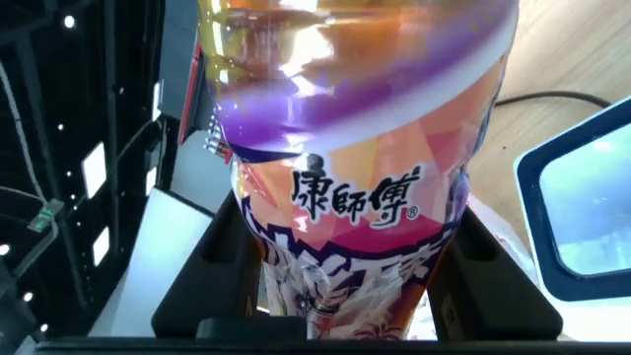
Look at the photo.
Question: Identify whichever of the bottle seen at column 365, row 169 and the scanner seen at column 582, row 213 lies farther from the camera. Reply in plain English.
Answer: I'd go with the scanner.

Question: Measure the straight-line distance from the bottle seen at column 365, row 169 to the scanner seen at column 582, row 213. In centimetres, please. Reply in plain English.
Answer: I'd say 18 centimetres.

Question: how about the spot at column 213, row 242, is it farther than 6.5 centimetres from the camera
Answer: yep

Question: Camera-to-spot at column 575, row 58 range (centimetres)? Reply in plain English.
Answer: 30 centimetres from the camera.

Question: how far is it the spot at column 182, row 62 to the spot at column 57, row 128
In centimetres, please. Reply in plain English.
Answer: Close to 170 centimetres.

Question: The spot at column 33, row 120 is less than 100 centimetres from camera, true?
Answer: nope

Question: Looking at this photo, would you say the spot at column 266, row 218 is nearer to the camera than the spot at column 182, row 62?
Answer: yep

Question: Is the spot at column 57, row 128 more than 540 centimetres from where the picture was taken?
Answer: nope

